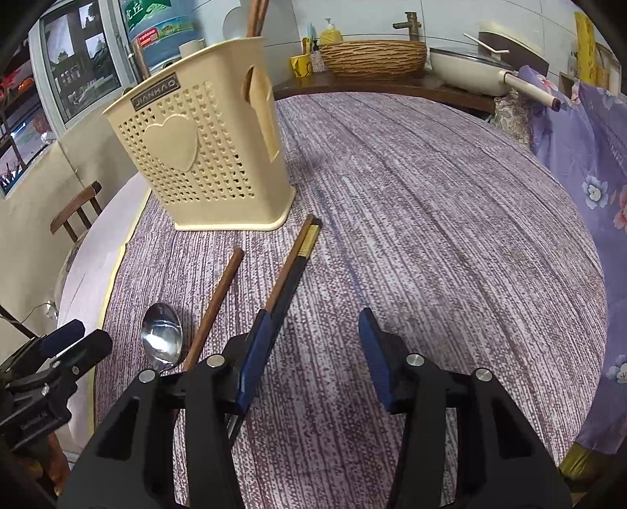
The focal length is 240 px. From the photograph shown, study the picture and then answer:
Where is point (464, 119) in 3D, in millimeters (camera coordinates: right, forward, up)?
(277, 329, 246)

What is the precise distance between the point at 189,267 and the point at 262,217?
79 millimetres

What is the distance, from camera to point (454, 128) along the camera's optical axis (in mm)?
302

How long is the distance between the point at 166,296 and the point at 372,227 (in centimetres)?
18.1

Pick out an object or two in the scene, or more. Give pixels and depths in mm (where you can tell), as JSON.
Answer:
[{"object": "white pan", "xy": [470, 71]}, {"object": "wicker basket", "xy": [374, 59], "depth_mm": 520}, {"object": "holder", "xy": [204, 157], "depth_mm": 155}]

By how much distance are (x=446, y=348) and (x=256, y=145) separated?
0.178 m

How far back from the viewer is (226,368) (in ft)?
0.243

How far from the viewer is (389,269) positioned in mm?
160

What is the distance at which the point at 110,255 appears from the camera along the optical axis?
0.761 ft

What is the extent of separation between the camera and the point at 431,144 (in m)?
0.269

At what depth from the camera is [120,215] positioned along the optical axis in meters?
0.296

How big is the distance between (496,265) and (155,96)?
27.4cm

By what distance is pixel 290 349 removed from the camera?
0.444 ft

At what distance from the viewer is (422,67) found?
569 mm

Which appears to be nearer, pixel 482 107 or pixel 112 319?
pixel 112 319

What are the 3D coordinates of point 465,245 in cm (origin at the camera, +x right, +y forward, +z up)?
(11.8, 16.1, 0.6)

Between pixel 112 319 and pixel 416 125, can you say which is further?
pixel 416 125

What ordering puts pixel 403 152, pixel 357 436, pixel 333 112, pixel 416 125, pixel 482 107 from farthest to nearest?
pixel 482 107
pixel 333 112
pixel 416 125
pixel 403 152
pixel 357 436
